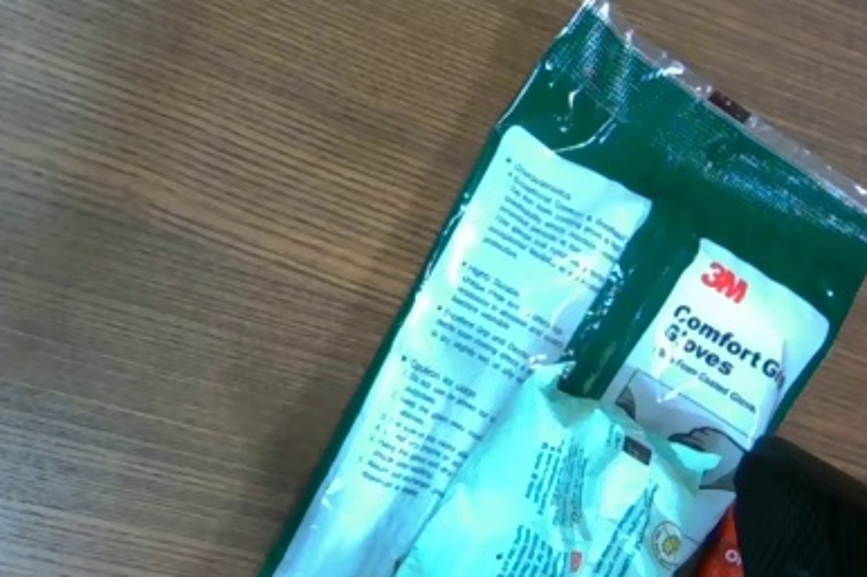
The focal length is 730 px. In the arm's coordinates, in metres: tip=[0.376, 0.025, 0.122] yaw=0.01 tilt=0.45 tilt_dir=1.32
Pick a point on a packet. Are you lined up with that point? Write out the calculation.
Packet: at (641, 205)
Going straight down, the gripper lands at: (300, 322)
Error right in the picture: about 0.105 m
Error up in the picture: about 0.038 m
Picture right, in the arm's axes = (cos(yaw), sin(yaw)) = (cos(0.01), sin(0.01)) = (1.000, 0.010)
Picture up, in the arm's axes = (-sin(yaw), cos(yaw)) = (-0.010, 1.000)
Move = error right * picture right + error up * picture up = 0.105 * (1.000, 0.010) + 0.038 * (-0.010, 1.000) = (0.105, 0.039) m
Target = tip + move = (0.376, 0.025) + (0.105, 0.039) = (0.481, 0.064) m
Distance to move = sqrt(0.105^2 + 0.039^2) = 0.112 m
Lined up (within 0.02 m)? 0.112 >= 0.02, so no
